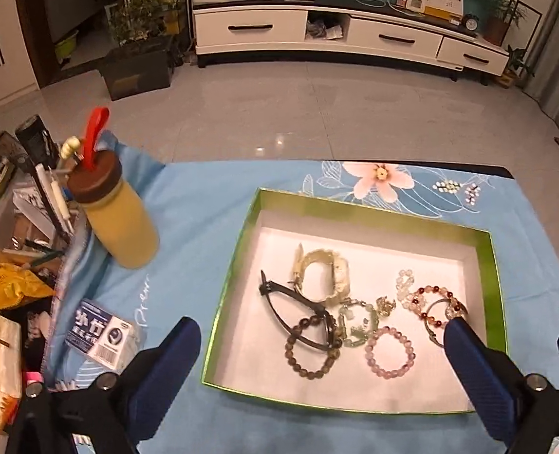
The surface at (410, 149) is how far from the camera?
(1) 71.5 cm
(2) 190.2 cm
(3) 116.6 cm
(3)
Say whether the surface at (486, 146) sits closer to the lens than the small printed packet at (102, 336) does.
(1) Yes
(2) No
(2)
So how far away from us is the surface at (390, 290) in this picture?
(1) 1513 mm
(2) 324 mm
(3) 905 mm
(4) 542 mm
(2)
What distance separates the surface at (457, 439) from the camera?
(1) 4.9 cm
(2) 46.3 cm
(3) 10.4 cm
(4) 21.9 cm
(4)
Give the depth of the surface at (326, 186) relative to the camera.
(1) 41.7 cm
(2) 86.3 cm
(1)
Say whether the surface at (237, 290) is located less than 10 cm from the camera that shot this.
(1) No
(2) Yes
(1)
